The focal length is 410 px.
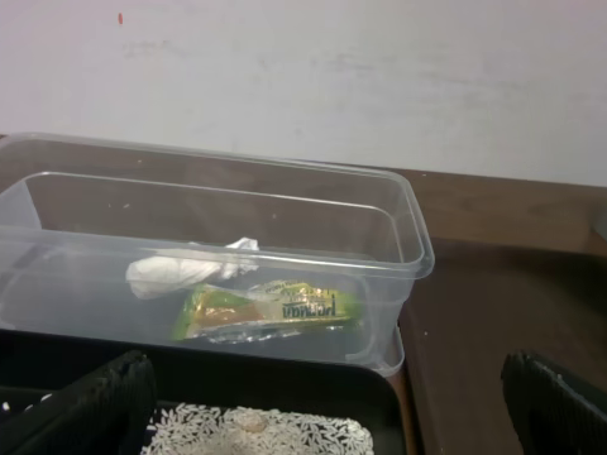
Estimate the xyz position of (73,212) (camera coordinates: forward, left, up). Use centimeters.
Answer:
(37.0, 20.0, 1.3)

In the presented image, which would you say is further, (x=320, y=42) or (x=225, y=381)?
(x=320, y=42)

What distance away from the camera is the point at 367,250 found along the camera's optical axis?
373mm

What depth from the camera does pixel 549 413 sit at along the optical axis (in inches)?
2.78

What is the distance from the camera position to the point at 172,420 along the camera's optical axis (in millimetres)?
247

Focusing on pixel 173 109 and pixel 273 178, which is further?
pixel 173 109

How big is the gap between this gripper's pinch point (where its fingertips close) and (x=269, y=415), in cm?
18.2

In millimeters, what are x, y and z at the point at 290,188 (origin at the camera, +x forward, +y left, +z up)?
(350, 11, 33)

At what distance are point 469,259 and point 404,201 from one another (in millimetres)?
163

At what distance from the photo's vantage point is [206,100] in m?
0.561

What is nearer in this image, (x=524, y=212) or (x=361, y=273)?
(x=361, y=273)

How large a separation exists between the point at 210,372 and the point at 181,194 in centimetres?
16.6

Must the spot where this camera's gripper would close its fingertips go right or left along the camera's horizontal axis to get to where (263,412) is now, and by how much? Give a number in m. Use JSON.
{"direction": "left", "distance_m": 0.029}

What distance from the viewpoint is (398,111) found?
57.0cm

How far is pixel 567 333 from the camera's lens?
1.117ft

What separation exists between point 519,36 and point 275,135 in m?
0.352

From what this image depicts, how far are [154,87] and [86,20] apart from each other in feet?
0.340

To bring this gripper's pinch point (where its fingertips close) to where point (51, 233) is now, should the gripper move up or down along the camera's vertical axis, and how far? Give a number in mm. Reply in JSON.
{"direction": "up", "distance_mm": 31}

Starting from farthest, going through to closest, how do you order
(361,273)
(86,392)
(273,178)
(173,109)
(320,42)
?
(173,109)
(320,42)
(273,178)
(361,273)
(86,392)

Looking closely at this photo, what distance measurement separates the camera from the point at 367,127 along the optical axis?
582 mm

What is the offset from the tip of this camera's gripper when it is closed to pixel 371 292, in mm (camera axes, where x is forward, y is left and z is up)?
(157, -37, -6)

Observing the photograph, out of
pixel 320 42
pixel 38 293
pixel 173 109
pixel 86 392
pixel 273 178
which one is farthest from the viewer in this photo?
pixel 173 109

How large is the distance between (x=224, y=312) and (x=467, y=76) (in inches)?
18.27

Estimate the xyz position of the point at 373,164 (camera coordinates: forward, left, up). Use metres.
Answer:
(0.611, -0.106, 0.094)

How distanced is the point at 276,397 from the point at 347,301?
0.074m

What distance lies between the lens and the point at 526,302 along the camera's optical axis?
371 millimetres

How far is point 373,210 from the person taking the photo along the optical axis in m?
0.349
